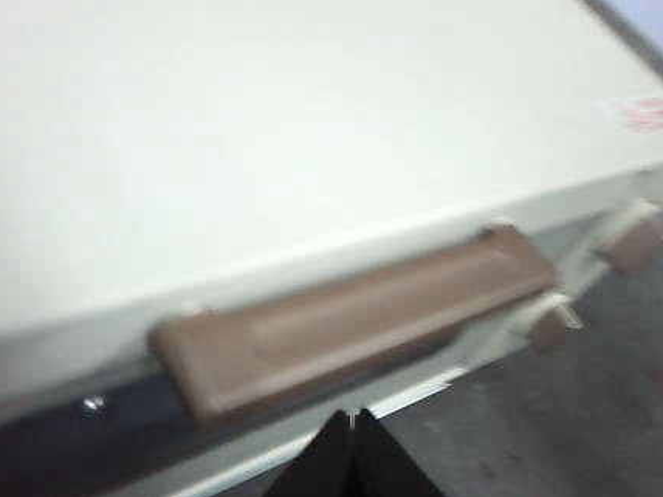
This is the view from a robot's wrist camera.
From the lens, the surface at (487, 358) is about 0.424 meters away.
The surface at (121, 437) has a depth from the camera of 0.227 meters.
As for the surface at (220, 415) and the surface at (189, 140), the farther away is the surface at (189, 140).
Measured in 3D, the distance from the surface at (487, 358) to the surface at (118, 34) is 0.293 meters.
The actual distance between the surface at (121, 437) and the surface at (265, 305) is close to 0.078 meters.
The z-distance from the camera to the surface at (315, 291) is 0.196 meters.
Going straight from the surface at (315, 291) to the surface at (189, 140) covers 0.054 meters.
